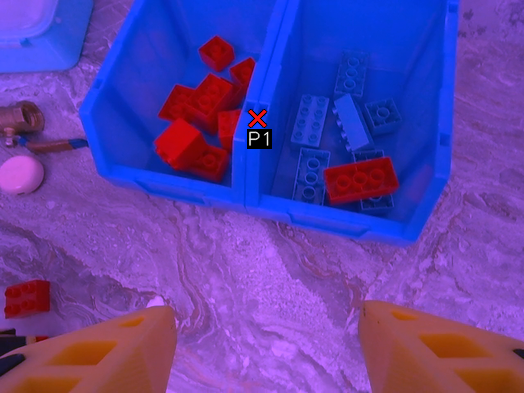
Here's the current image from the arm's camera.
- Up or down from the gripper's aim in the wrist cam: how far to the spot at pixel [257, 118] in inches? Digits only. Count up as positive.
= +0.8
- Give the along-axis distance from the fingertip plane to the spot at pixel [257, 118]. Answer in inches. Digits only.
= 7.5
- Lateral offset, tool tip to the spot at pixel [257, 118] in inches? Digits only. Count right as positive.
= -0.2
